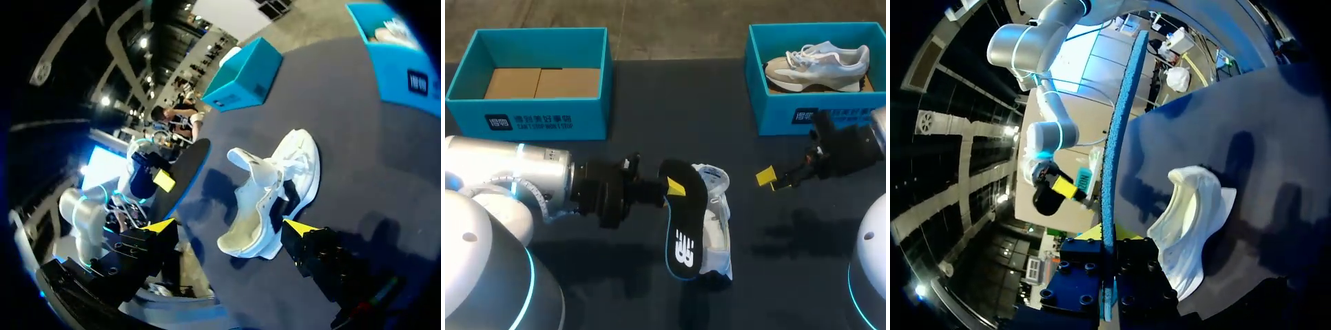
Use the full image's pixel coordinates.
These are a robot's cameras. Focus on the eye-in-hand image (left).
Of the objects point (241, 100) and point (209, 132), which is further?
point (209, 132)

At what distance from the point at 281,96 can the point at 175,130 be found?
169.2 cm

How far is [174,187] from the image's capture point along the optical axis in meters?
0.222

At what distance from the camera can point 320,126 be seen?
28.0 centimetres

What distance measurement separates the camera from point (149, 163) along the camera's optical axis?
27.0 centimetres

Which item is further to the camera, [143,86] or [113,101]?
[143,86]

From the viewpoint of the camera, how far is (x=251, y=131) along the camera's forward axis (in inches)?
19.38

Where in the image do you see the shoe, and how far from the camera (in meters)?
(276,185), 0.225 meters

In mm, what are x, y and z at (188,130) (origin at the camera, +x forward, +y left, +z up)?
(1866, 563, 527)

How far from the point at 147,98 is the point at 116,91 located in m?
1.825

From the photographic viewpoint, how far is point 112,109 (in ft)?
15.917

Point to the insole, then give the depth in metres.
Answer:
(175, 179), 0.238 metres

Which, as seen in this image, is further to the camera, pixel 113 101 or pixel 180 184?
pixel 113 101

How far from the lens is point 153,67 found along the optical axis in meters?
5.428

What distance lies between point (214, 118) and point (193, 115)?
2.193 ft

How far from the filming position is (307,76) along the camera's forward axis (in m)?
0.344

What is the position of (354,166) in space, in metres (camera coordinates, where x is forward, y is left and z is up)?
(0.197, -0.230, 0.006)

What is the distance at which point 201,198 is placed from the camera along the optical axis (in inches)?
24.52

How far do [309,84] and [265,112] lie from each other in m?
0.184
